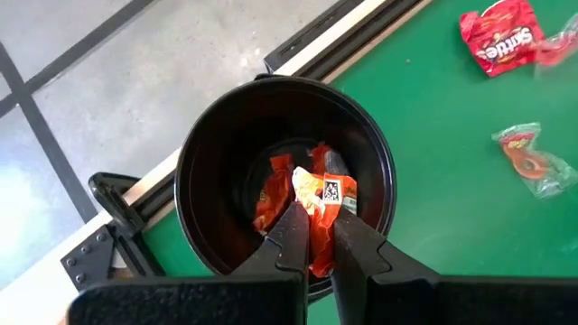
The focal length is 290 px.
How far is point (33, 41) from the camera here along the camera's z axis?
136.7 centimetres

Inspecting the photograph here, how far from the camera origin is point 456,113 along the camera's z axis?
29.6cm

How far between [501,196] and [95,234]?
412 mm

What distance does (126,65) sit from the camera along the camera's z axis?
1.29 meters

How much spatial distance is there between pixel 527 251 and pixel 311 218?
28.9cm

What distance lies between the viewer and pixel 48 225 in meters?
1.24

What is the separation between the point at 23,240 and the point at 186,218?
1.54 metres

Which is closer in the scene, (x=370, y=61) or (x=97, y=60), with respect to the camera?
(x=370, y=61)

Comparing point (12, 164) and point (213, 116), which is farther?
point (12, 164)

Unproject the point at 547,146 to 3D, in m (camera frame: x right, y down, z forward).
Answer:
(0.250, -0.018, 0.282)

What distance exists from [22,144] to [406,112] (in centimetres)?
166.6

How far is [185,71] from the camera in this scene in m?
1.25

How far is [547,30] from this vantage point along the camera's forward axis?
11.61 inches

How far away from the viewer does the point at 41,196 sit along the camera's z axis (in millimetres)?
1259

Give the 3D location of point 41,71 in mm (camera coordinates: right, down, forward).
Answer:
(-1161, -433, 1340)

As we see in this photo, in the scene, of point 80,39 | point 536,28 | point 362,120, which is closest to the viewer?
point 362,120

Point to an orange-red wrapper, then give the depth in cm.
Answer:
[322, 200], 9.9 cm

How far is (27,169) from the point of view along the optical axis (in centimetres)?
128.4
